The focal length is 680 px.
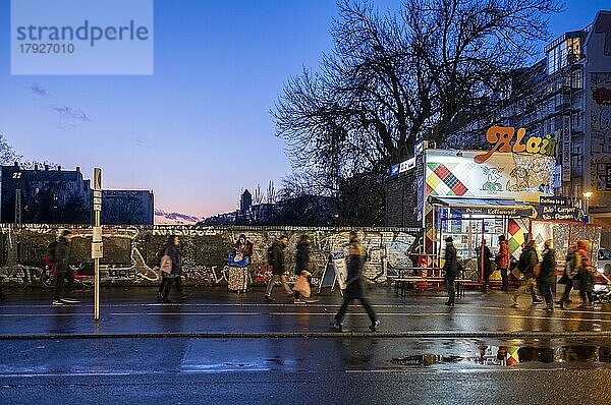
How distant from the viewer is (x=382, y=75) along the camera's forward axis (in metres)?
34.2

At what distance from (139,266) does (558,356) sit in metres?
15.1

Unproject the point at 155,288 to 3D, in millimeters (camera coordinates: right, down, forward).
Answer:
(-4849, 2778, 21984)

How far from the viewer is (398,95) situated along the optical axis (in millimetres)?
35312

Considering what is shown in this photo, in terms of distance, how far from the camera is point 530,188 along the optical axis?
84.4 ft

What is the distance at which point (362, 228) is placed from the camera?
2353 centimetres

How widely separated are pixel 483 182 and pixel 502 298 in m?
6.29

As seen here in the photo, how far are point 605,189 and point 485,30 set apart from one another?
2812 centimetres

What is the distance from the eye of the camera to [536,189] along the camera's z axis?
2589 centimetres

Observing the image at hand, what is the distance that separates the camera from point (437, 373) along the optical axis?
30.7ft

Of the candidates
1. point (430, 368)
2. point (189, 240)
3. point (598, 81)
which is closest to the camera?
point (430, 368)

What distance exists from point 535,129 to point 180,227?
47907 millimetres

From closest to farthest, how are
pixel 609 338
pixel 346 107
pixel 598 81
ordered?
pixel 609 338
pixel 346 107
pixel 598 81

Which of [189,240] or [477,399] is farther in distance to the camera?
[189,240]

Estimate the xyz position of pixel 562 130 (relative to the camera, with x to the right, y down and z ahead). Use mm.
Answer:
(21949, -6128, 58125)

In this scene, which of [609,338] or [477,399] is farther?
[609,338]

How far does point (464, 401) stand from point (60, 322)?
912cm

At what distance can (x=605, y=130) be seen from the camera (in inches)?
2242

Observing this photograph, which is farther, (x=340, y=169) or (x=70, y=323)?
(x=340, y=169)

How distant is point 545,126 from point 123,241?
161ft

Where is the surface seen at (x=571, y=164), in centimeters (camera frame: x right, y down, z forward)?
(2252, -323, 5759)

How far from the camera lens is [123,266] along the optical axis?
73.8ft

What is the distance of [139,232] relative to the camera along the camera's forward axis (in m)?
22.8
